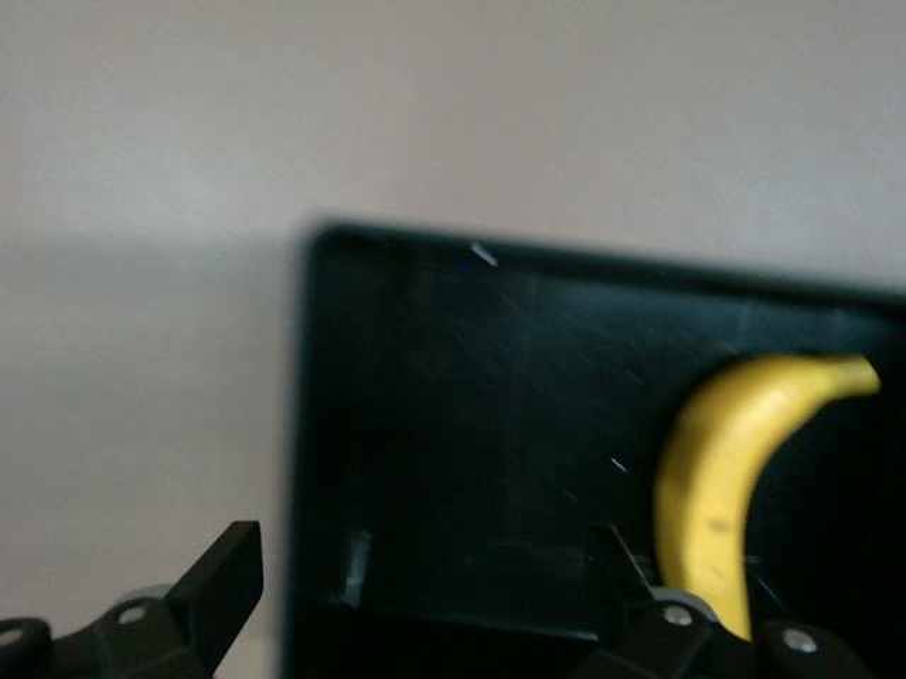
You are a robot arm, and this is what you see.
Question: Find the gripper-frame vertical offset from the pointing axis to the banana. (in cm) A rough figure will do.
Answer: up 2

Question: If the hand keeps moving straight where it points, how far until the fingertips are level with the banana, in cm? A rough figure will do. Just the number.
Answer: 10

Question: How far apart sideways are the gripper tips and the banana, and in what direction, in cm? A rough figure will do.
Answer: right 15

